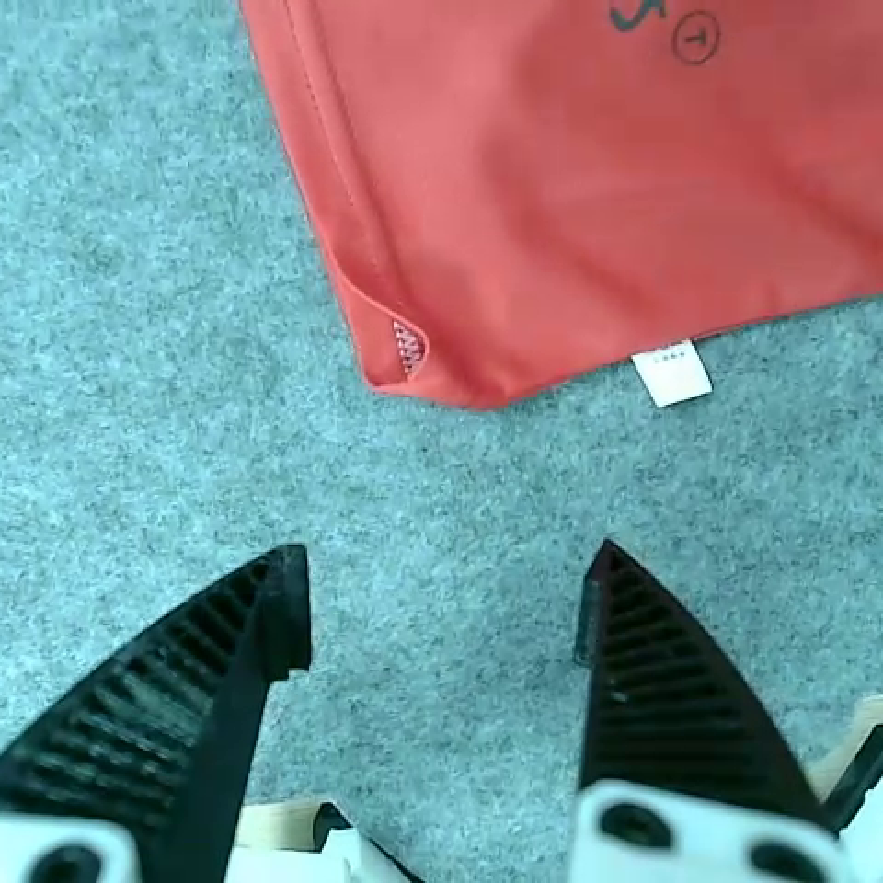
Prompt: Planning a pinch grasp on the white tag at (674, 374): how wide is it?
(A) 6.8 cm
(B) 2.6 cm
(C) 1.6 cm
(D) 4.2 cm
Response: (C) 1.6 cm

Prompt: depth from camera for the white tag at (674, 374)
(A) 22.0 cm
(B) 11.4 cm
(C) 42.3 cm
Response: (A) 22.0 cm

